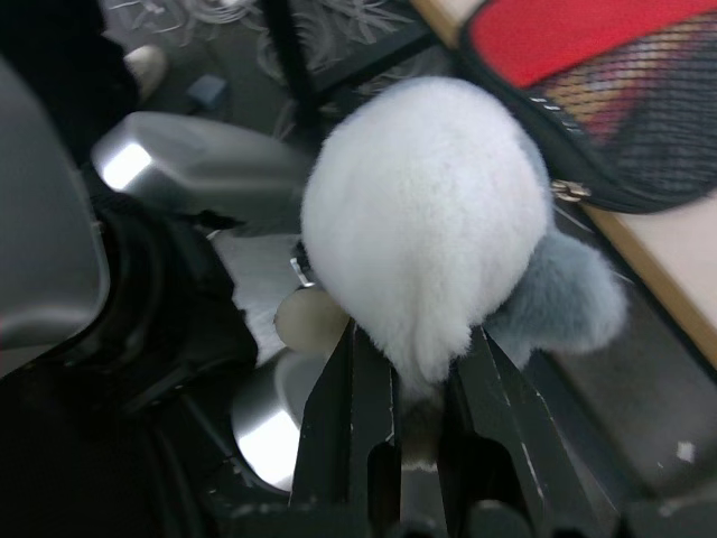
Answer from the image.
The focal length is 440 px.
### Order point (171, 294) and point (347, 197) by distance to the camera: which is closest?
Looks like point (347, 197).

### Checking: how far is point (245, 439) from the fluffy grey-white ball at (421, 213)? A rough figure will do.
About 9 inches apart.

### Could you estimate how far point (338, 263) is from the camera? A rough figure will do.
Roughly 3 inches from the viewpoint.

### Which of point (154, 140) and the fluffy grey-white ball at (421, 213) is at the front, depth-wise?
The fluffy grey-white ball at (421, 213) sits closer.

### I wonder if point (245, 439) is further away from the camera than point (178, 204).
No.

